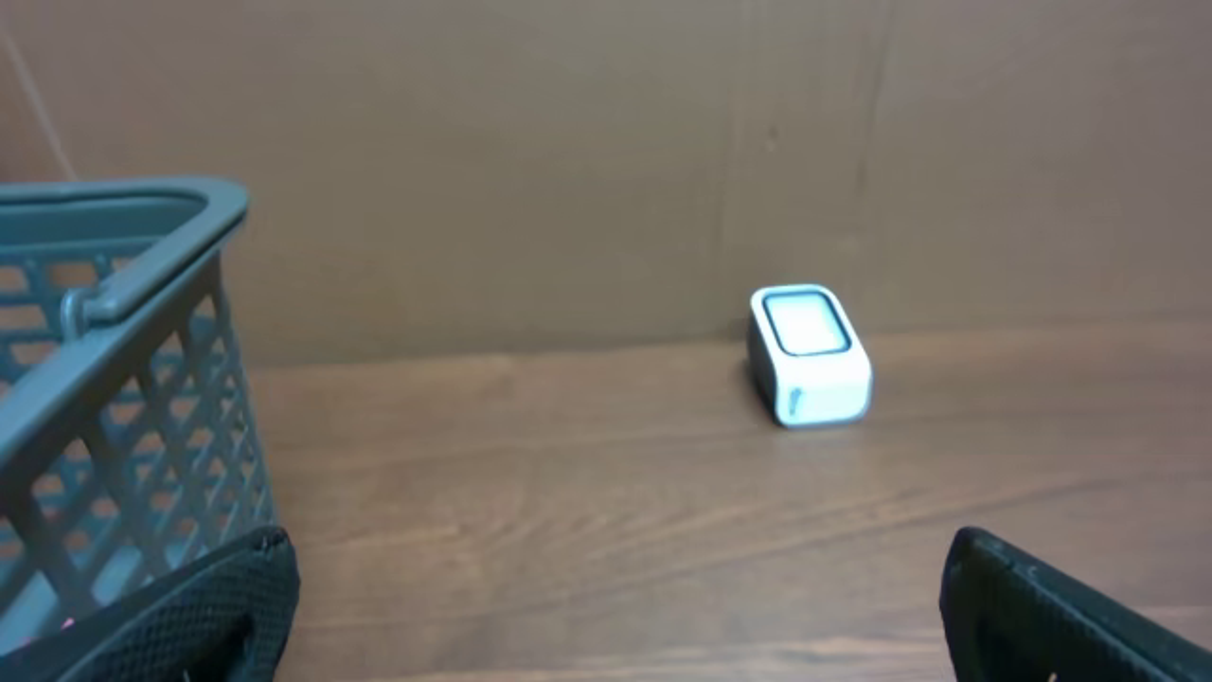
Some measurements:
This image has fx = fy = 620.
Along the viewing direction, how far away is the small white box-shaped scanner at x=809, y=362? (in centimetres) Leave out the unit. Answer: 56.5
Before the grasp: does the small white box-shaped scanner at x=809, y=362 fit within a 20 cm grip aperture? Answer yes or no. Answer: Yes.
